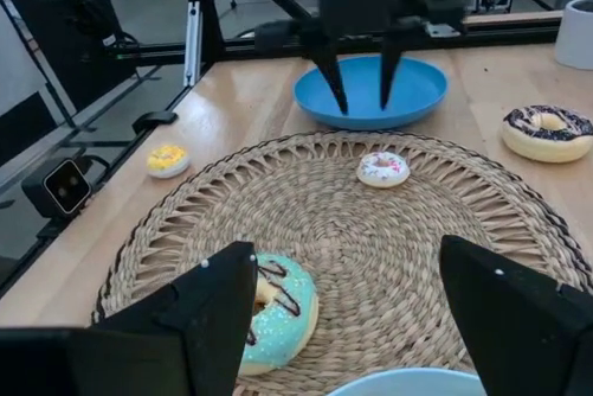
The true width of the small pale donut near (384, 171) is 4.7 centimetres.
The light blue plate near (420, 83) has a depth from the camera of 51.4 centimetres.
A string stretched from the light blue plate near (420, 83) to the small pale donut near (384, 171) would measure 21.9 centimetres.
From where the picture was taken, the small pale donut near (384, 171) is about 35.1 centimetres away.
